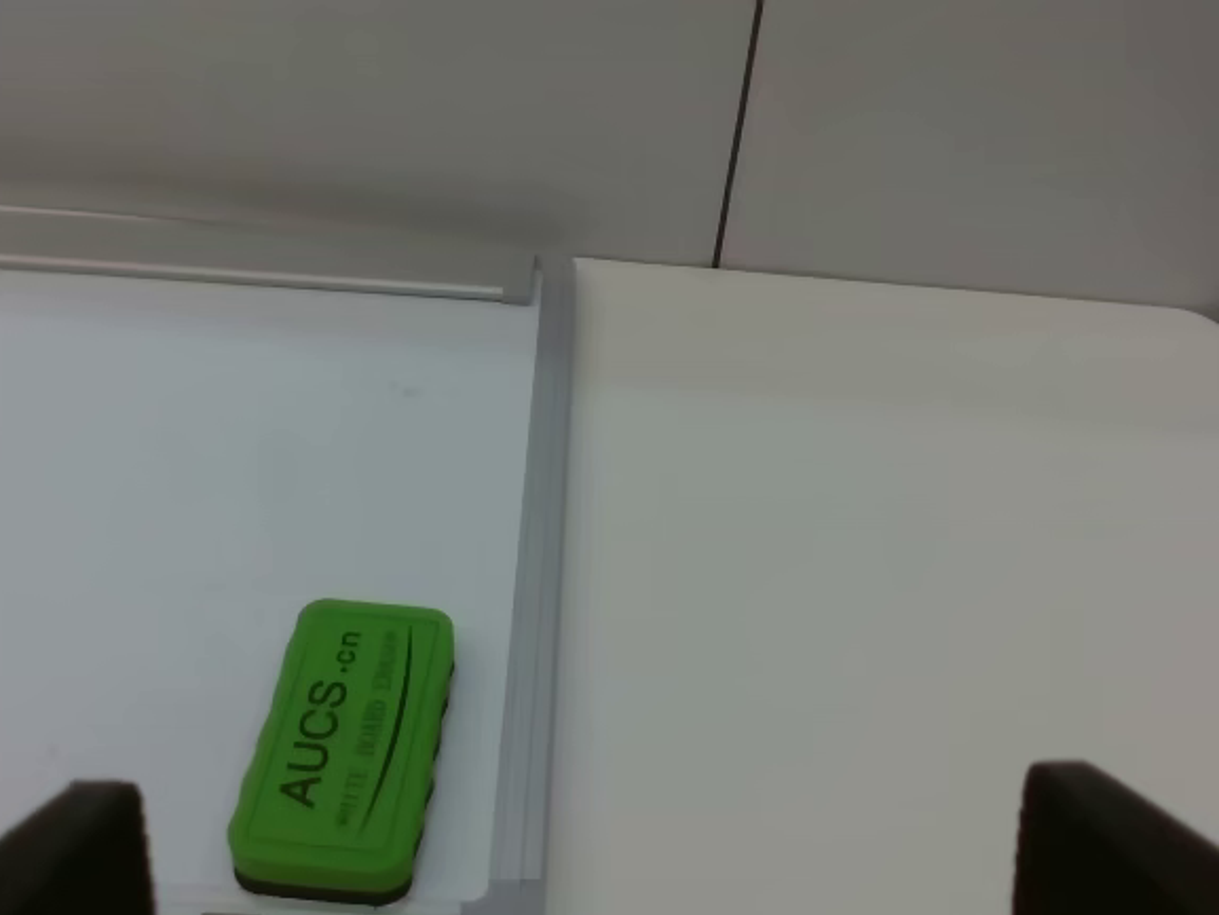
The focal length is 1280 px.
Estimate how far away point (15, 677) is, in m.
0.473
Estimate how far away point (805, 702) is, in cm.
48.8
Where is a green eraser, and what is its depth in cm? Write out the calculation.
Position in the image: (345, 744)
Opposite edges: (260, 733), (433, 770)
Size in the image = √((433 − 260)² + (770 − 733)²) = 177 px
Actual size ≈ 5.9 cm
Depth = focal length × actual size / size in the image = 1280 × 5.9 / 177 = 42.7 cm
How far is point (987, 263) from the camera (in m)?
0.692
